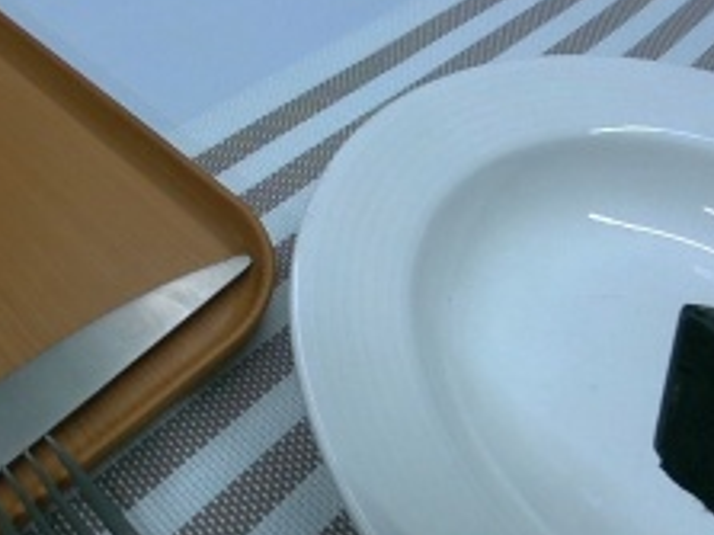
The distance between the lens and the spot at pixel (14, 501) is 13.8 cm.
The spot at pixel (401, 27) and the spot at pixel (248, 187) are 11.8 cm apart.
From the camera's viewpoint, the closer of the spot at pixel (510, 309) and the spot at pixel (401, 27) is the spot at pixel (510, 309).
The distance from the spot at pixel (302, 456) to the spot at pixel (33, 277) is 8.8 cm.
The spot at pixel (33, 277) is at a depth of 18.2 cm.
Measured from the camera, the spot at pixel (382, 520) is 12.7 cm away.
Of the two, the spot at pixel (248, 187) and the spot at pixel (302, 456), the one nearest the camera is the spot at pixel (302, 456).
The distance separating the spot at pixel (14, 501) and the spot at pixel (382, 520) is roughly 7.8 cm.
